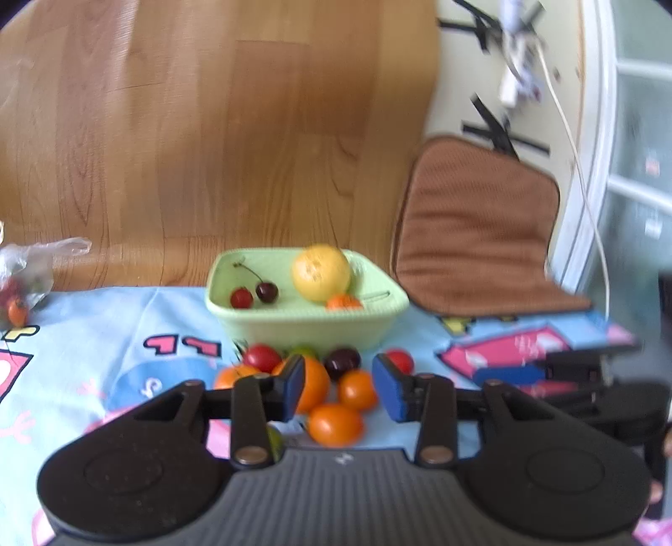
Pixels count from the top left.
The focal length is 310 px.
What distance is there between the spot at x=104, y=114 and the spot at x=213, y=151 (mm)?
172 millimetres
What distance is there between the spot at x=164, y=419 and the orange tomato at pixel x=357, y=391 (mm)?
149 millimetres
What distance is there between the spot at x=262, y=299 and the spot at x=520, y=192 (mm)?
463 millimetres
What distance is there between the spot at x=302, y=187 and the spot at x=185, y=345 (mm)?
252 millimetres
